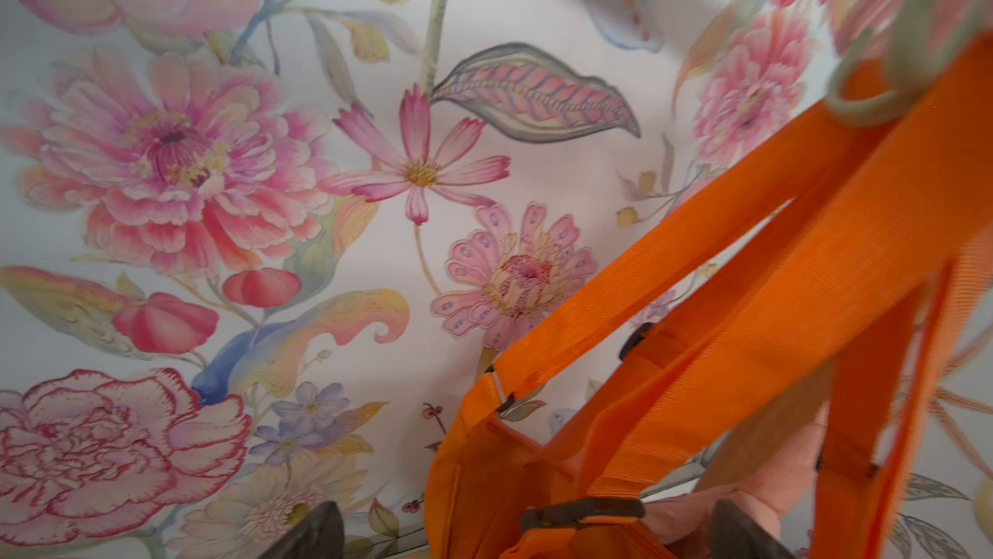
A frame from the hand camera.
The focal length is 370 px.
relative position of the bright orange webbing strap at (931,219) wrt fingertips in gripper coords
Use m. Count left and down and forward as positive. -0.13, -0.06, 0.06
